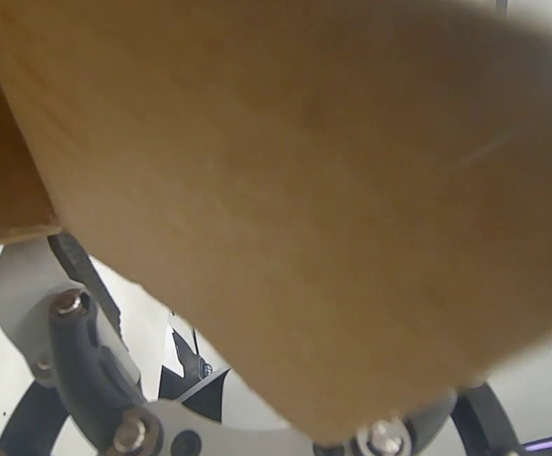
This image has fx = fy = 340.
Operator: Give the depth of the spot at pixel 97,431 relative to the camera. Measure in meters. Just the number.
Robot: 0.061
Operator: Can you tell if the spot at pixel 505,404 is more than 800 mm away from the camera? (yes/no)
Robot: no
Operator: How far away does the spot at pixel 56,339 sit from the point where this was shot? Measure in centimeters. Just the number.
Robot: 7.1
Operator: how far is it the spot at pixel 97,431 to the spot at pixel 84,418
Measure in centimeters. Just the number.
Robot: 0.4
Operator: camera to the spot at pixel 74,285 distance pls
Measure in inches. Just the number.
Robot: 3.3
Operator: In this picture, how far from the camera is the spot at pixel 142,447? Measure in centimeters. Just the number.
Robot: 5.5
